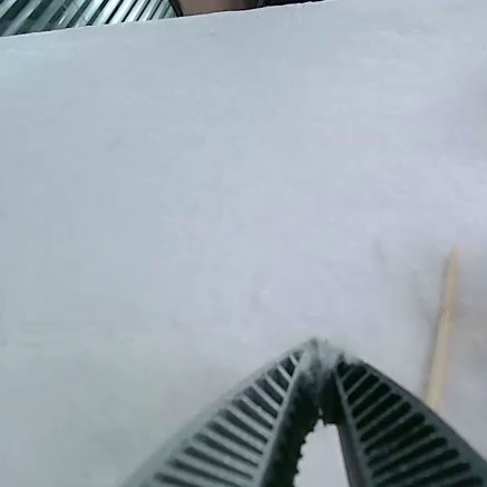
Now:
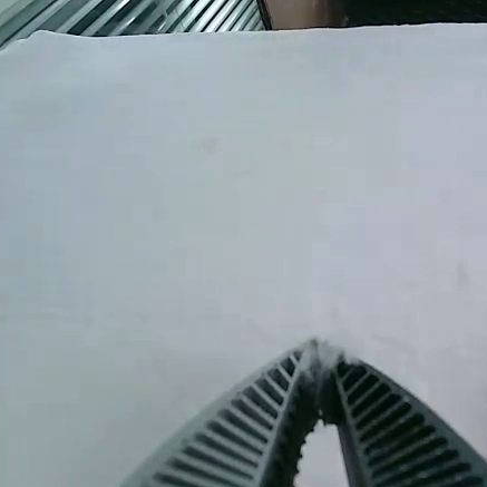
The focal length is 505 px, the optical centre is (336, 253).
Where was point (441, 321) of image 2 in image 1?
[363, 296]
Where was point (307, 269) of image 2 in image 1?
[230, 262]
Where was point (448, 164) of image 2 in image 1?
[359, 143]
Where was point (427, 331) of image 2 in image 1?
[350, 307]
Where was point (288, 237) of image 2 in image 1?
[209, 234]
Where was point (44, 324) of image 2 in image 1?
out of view
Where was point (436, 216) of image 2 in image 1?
[351, 196]
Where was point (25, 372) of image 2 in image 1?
out of view
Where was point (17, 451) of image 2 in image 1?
out of view
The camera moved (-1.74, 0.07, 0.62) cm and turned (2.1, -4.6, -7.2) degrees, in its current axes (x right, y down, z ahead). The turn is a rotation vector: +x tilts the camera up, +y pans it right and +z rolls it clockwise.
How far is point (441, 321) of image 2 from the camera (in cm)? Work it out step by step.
Same point in image 1: (363, 296)
Lens distortion: small
Without the rotation = (363, 296) rotated by (-2.1, 4.6, 7.2) degrees = (397, 321)
Shift in x = 397 - 441 = -44 px
Pixels from centre = 397 - 336 = 61 px
Depth = (focal length · move right - pixels from centre · move ahead) / shift = (505 · (-1.74) - 61 · 0.62) / (-44) = (-878.7 - 37.82) / (-44) = -916.52 / (-44) = 20.8 cm
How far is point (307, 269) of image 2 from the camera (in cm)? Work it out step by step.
Same point in image 1: (230, 262)
Lens distortion: small
Without the rotation = (230, 262) rotated by (-2.1, 4.6, 7.2) degrees = (270, 270)
Shift in x = 270 - 307 = -37 px
Pixels from centre = 270 - 336 = -66 px
Depth = (focal length · move right - pixels from centre · move ahead) / shift = (505 · (-1.74) - (-66) · 0.62) / (-37) = (-878.7 - (-40.92)) / (-37) = -837.78 / (-37) = 22.6 cm
